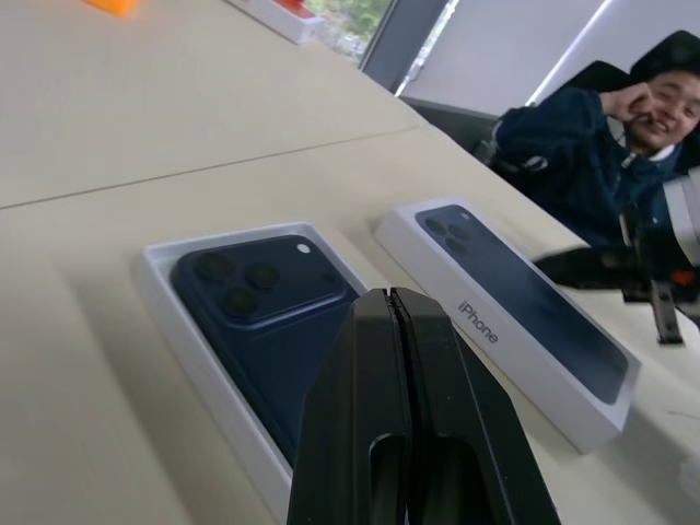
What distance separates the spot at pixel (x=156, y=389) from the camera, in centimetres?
14.3 centimeters
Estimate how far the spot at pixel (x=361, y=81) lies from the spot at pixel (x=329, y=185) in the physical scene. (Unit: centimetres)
28.0 centimeters
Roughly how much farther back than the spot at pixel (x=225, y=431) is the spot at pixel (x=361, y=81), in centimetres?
38.5 centimeters
